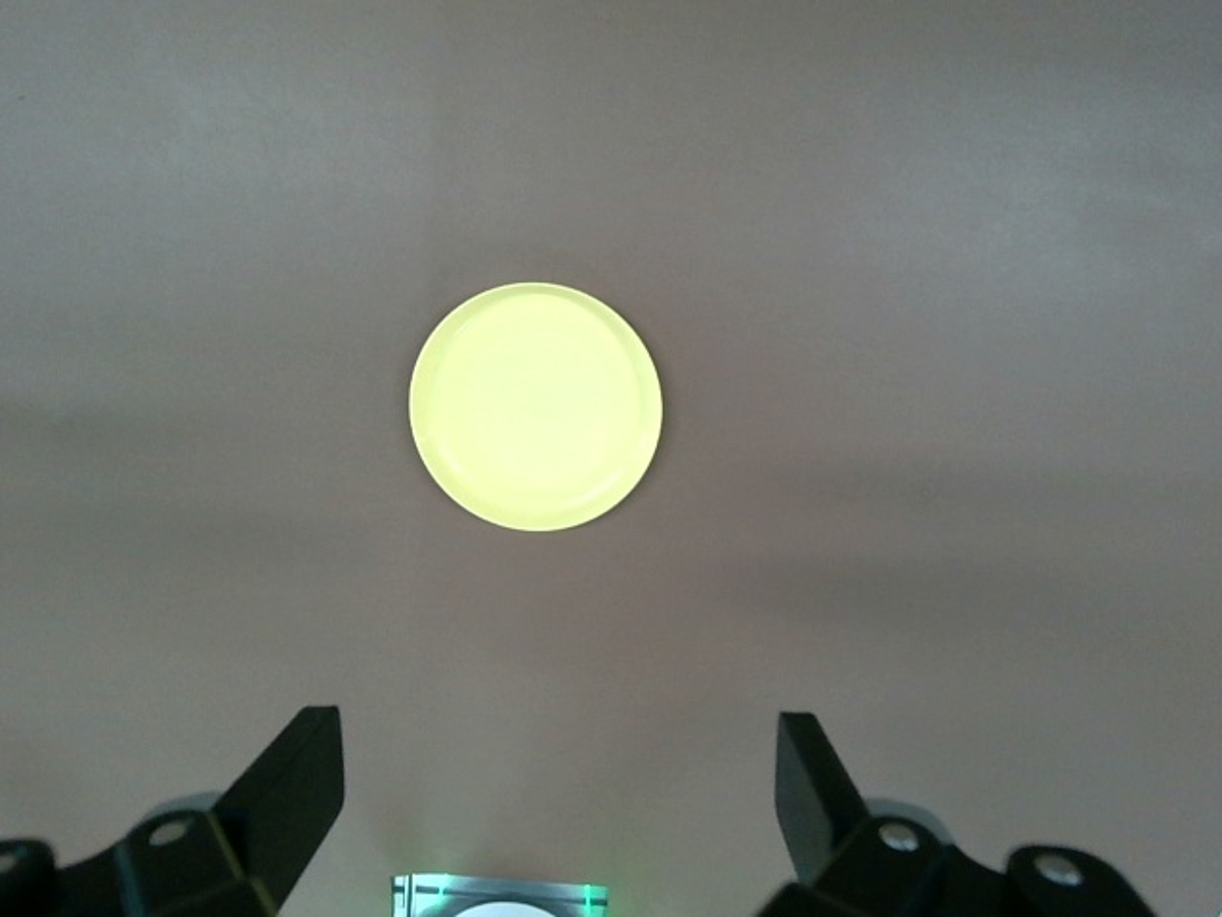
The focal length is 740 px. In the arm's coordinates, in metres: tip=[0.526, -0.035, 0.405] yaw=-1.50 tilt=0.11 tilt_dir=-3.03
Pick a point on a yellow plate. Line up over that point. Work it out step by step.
Yellow plate: at (537, 404)
Going straight down, the gripper lands at: (593, 421)
Gap right in the picture ≈ -0.042 m
Gap up in the picture ≈ 0.014 m
Picture right, in the arm's axes = (cos(yaw), sin(yaw)) = (cos(-1.50), sin(-1.50)) = (0.071, -0.997)
Picture up, in the arm's axes = (-sin(yaw), cos(yaw)) = (0.997, 0.071)
Move = gap right × picture right + gap up × picture up = -0.042 × (0.071, -0.997) + 0.014 × (0.997, 0.071) = (0.011, 0.043) m
New position = tip + move = (0.526, -0.035) + (0.011, 0.043) = (0.537, 0.008) m
Length of the move = √(0.011² + 0.043²) = 0.044 m
Already lined up (within 0.02 m)? 0.044 ≥ 0.02, so no
